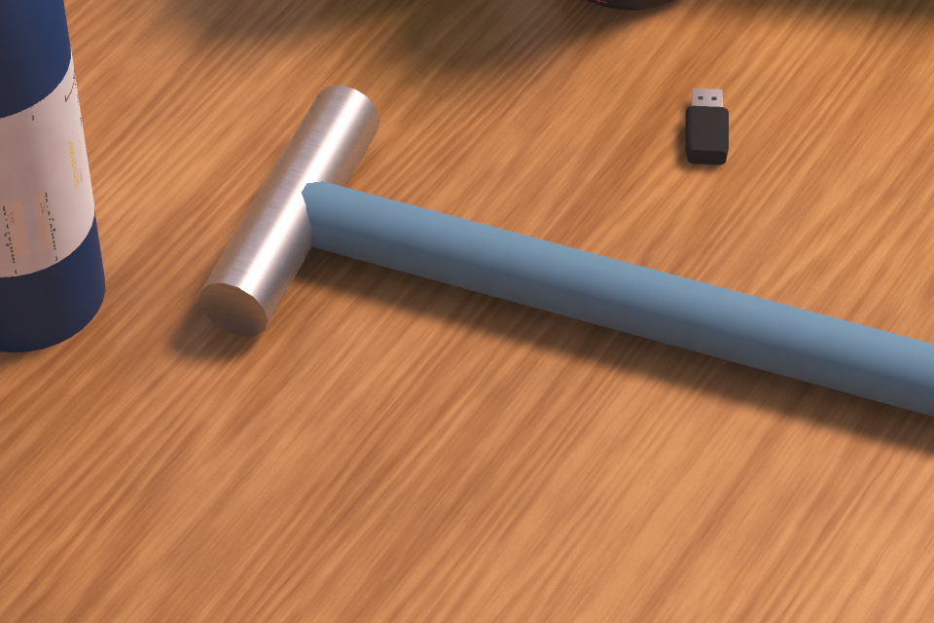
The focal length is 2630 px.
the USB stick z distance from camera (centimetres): 102
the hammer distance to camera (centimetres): 95
